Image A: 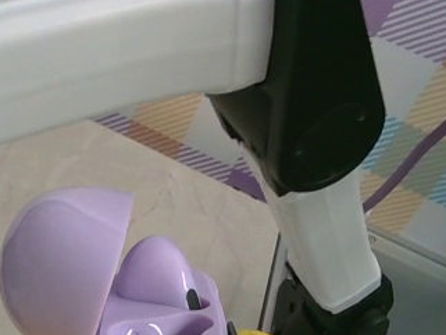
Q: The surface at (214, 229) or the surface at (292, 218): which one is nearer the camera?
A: The surface at (292, 218).
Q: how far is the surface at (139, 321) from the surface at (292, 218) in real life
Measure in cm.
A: ~27.0 centimeters.
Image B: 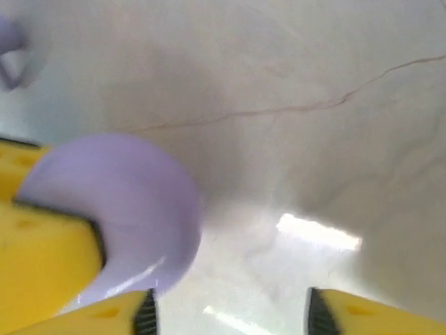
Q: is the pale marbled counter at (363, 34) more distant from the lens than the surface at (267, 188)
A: No.
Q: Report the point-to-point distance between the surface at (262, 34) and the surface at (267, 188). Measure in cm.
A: ~4.0 centimeters.
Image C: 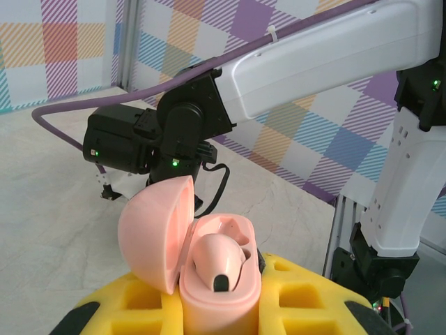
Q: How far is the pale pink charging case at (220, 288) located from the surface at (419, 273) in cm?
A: ~70.2 centimeters.
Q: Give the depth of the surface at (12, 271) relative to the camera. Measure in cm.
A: ~33.9 centimeters.
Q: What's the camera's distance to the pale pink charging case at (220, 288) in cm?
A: ~6.1 centimeters.
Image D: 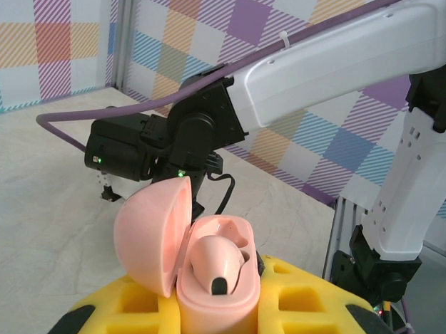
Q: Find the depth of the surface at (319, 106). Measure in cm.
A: ~67.2 centimeters.
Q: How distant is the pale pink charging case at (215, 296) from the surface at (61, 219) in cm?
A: ~43.9 centimeters.
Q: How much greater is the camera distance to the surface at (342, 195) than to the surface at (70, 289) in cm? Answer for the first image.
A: ~27.7 centimeters.
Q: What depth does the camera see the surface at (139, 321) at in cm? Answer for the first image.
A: ~7.8 centimeters.
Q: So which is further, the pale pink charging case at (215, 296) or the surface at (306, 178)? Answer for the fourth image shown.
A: The surface at (306, 178).
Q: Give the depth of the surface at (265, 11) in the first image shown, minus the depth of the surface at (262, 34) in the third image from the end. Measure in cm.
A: 11.8 centimeters.
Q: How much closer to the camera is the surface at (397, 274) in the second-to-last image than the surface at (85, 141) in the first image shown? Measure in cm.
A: 36.0 centimeters.
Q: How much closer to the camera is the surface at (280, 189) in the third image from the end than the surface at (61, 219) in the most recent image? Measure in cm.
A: 31.4 centimeters.
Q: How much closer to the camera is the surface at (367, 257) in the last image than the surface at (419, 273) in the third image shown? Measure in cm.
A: 18.4 centimeters.
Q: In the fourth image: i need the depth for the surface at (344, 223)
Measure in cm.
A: ~64.9 centimeters.
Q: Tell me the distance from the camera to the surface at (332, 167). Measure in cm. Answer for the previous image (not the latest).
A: ~71.4 centimeters.
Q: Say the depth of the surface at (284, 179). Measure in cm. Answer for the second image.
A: ~10.5 centimeters.
